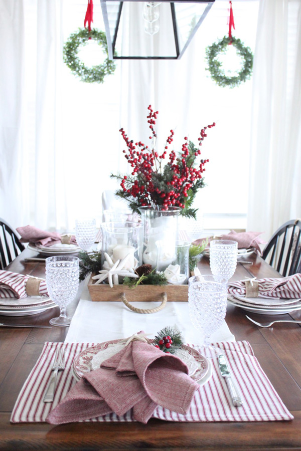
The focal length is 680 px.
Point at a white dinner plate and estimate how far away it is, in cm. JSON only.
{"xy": [118, 345], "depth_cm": 137.7}
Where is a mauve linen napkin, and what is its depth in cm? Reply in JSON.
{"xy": [129, 387], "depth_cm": 121.9}
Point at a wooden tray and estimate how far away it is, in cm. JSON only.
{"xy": [137, 292], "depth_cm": 175.2}
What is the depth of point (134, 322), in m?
1.604
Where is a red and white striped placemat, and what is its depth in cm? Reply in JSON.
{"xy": [199, 407], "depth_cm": 123.6}
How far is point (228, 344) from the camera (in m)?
1.470
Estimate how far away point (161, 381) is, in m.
1.229
